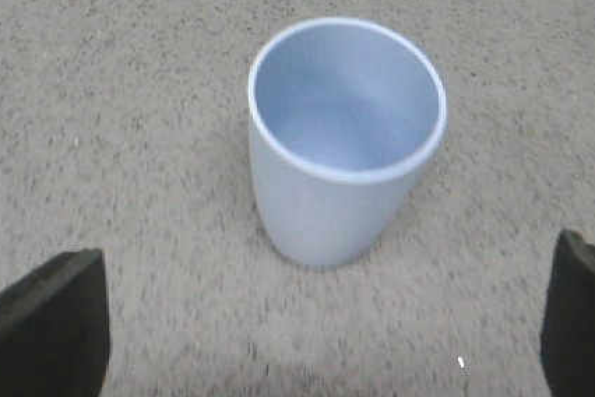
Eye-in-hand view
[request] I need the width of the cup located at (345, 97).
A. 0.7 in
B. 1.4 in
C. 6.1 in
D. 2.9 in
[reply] D.
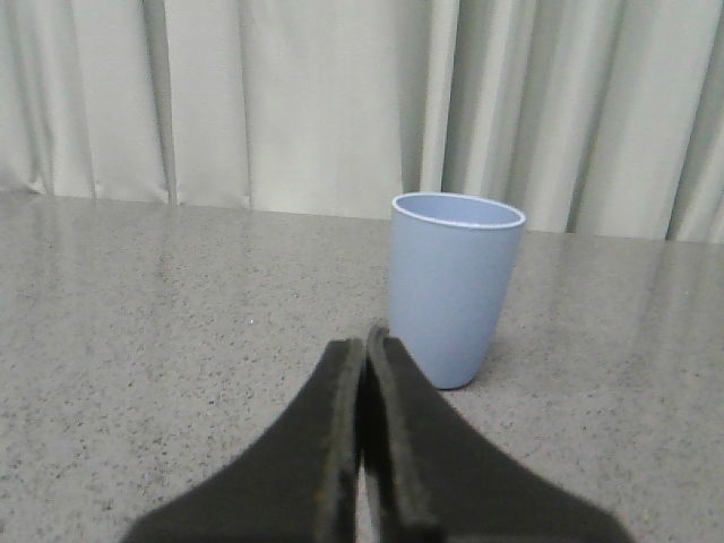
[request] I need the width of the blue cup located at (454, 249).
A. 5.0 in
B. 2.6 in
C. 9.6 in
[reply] B.
